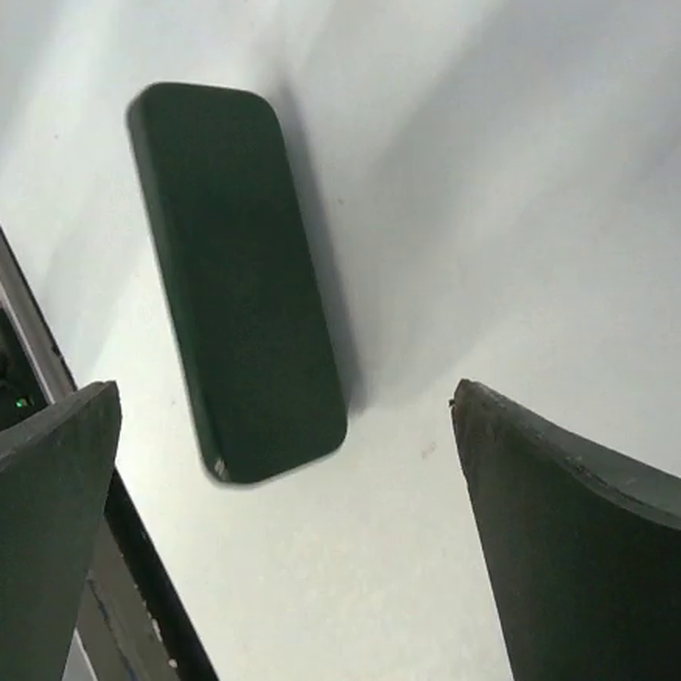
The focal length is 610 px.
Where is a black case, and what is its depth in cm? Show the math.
Location: (268, 401)
Edges: (196, 86), (283, 472)
Apparent size = sqrt((283 - 196)^2 + (472 - 86)^2) = 396 px
Physical size: about 16.5 cm
Depth = focal length * physical size / apparent size = 610 * 16.5 / 396 = 25.4 cm
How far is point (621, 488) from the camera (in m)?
0.081
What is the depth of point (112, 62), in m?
0.387
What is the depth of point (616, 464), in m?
0.091
